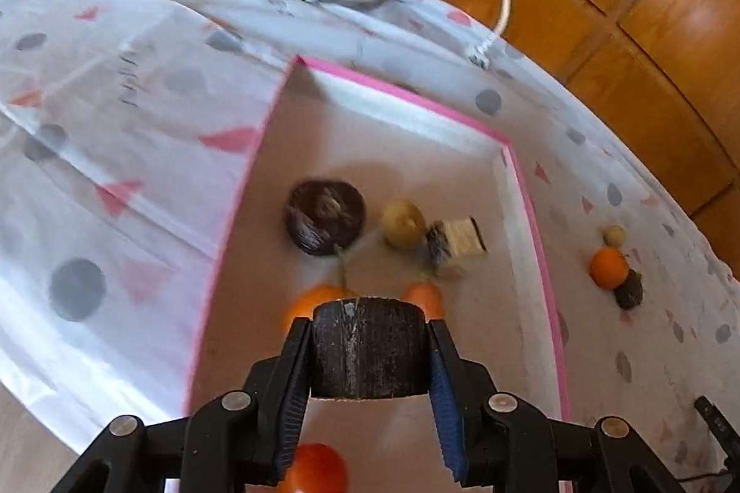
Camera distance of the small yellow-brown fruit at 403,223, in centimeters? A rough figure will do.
21 centimeters.
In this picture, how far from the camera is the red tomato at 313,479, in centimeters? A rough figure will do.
12 centimeters.
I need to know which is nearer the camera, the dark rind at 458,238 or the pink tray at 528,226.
The dark rind.
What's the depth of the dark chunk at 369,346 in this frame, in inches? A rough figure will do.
4 inches.
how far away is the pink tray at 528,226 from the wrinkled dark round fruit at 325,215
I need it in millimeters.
147 millimeters.
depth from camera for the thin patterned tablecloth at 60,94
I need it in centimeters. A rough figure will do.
18 centimeters.
